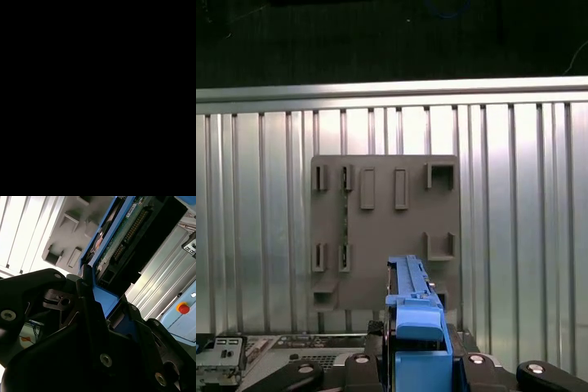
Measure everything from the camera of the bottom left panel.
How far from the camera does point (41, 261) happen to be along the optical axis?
44.6cm

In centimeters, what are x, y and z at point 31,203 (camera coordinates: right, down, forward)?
(-15.8, -21.6, 37.1)

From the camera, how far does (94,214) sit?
0.390m

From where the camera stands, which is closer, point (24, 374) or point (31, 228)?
point (24, 374)

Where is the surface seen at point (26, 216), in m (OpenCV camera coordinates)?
(-0.177, -0.191, 0.384)

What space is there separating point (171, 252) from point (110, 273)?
0.399 m

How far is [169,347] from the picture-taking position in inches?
4.22

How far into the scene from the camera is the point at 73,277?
130 mm

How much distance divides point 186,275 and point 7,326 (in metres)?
0.545

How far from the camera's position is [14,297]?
7.6 centimetres

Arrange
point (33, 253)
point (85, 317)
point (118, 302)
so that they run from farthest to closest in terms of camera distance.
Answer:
point (33, 253), point (118, 302), point (85, 317)

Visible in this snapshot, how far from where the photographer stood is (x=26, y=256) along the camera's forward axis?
1.425 feet

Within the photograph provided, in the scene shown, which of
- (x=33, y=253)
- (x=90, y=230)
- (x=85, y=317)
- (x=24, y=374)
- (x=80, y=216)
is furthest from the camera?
(x=33, y=253)

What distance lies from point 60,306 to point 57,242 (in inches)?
13.71

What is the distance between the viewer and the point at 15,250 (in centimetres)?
42.3

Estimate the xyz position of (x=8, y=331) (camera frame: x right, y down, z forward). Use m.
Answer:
(-0.036, 0.015, 0.062)

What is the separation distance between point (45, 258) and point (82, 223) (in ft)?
0.412

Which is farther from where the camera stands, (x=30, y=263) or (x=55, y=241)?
(x=30, y=263)

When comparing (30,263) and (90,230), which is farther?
(30,263)

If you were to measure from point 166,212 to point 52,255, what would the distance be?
0.358 meters

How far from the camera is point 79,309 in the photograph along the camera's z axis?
0.310 ft

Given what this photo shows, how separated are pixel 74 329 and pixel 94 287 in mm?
53

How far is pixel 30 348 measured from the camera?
2.46 inches
